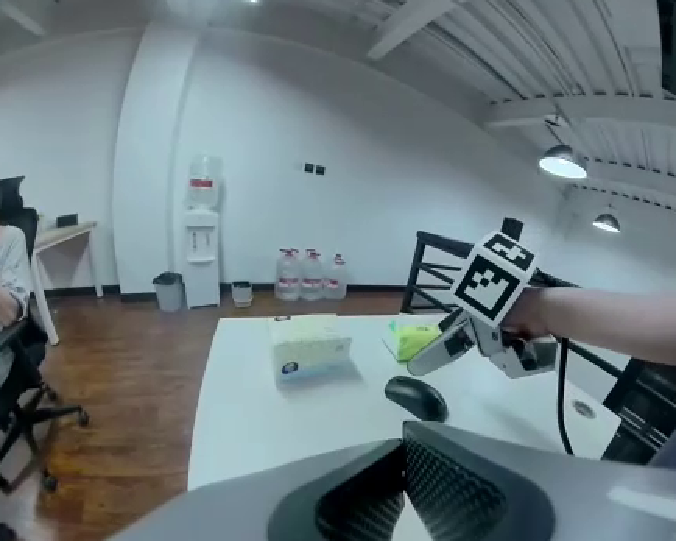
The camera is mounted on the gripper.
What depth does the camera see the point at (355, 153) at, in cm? 256.0 centimeters
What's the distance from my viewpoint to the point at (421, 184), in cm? 284.2 centimeters
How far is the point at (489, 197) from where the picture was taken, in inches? 124.5 inches
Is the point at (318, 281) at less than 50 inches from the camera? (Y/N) N
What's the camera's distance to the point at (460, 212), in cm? 309.6 centimeters
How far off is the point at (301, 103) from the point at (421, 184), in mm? 1649 millimeters
